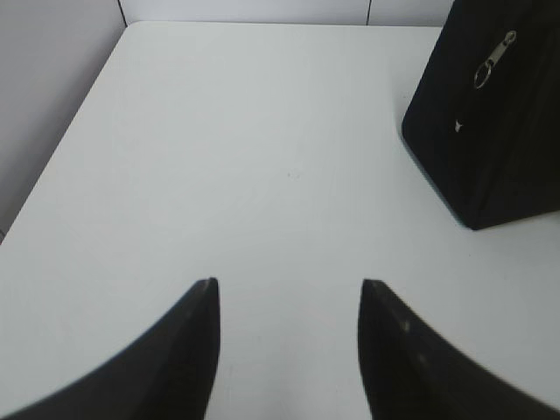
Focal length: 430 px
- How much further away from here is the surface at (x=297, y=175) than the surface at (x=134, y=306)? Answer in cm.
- Roughly 9.7 centimetres farther from the camera.
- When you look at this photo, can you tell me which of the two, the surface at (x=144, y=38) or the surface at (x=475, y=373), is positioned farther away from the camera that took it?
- the surface at (x=144, y=38)
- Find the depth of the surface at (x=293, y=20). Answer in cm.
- The surface at (x=293, y=20) sits about 62.1 centimetres away.
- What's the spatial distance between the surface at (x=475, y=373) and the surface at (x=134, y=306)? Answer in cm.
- My estimate is 28.2 centimetres.
